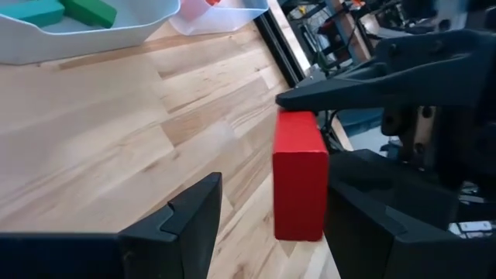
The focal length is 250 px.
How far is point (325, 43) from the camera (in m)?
2.643
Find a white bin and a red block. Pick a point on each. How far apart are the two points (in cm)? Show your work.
White bin: pixel (32, 45), depth ≈ 21.8 cm
Red block: pixel (300, 155), depth ≈ 8.0 cm
Difference in the image plane ≈ 22.6 cm
Depth difference = 21.8 - 8.0 = 13.8 cm
Straight-line distance = sqrt(difference in the image plane^2 + depth difference^2) = sqrt(22.6^2 + 13.8^2) = 26.5 cm
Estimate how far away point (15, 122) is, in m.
0.227
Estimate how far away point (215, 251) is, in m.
0.337
